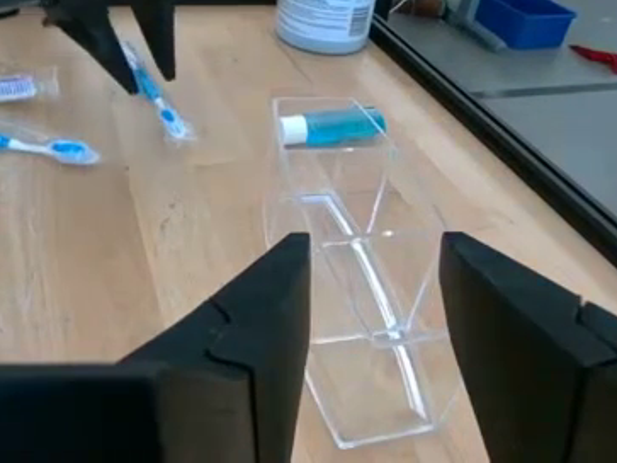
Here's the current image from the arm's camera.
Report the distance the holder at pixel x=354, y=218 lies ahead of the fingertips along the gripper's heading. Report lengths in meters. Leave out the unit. 0.243
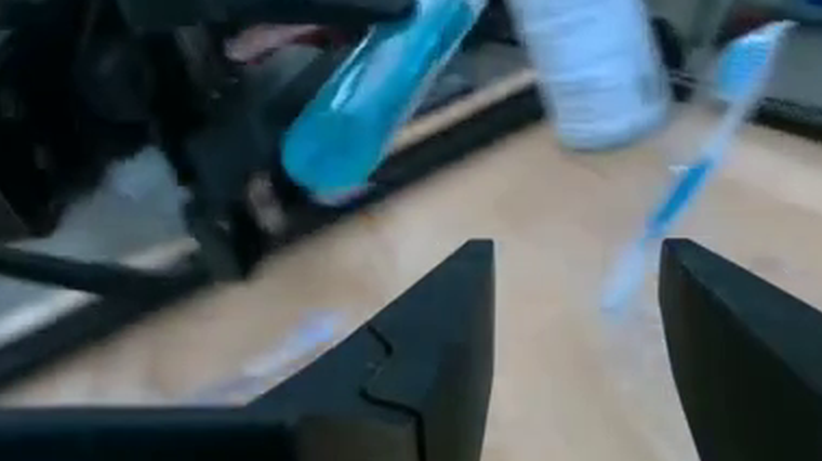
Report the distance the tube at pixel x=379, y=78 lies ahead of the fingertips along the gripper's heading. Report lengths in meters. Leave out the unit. 0.070
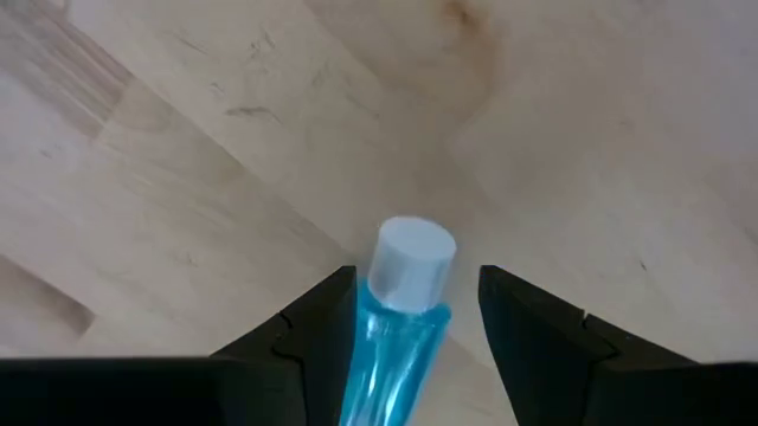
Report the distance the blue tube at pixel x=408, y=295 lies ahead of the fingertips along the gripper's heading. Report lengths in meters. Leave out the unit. 0.014
